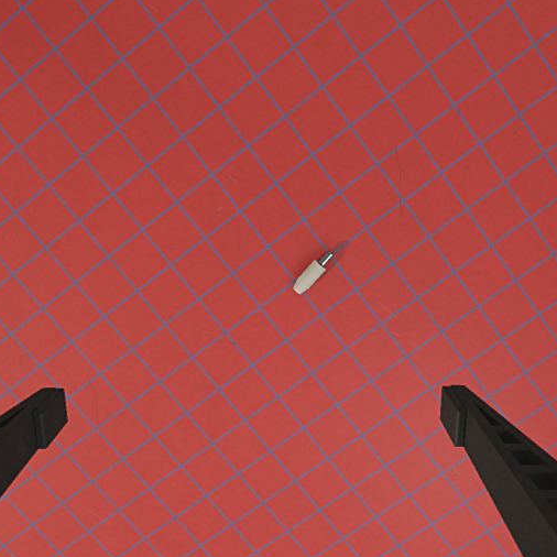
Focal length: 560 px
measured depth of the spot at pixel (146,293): 38.3 cm
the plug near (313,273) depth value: 36.9 cm
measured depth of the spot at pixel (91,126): 36.2 cm
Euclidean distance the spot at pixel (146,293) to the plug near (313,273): 11.4 cm
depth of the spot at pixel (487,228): 37.1 cm
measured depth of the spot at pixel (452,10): 34.5 cm
